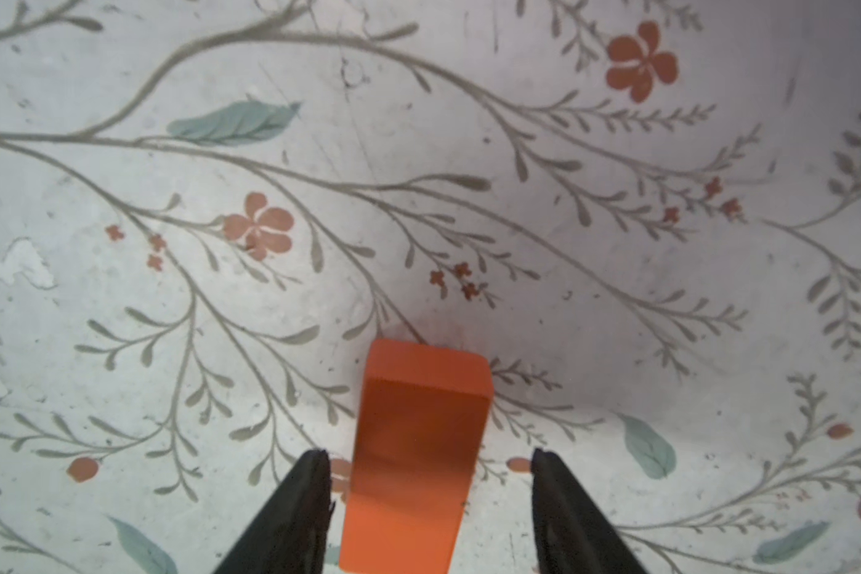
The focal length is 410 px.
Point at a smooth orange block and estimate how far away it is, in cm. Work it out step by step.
Location: (428, 387)
Opposite edges: (354, 453), (474, 472)
Size in pixels = √((474 - 354)² + (472 - 453)²) = 121 px
True size ≈ 2.9 cm
Distance = focal length · true size / size in pixels = 410 · 2.9 / 121 = 9.8 cm
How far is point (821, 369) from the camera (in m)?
0.107
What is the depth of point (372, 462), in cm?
9.8
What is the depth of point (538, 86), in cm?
8.5
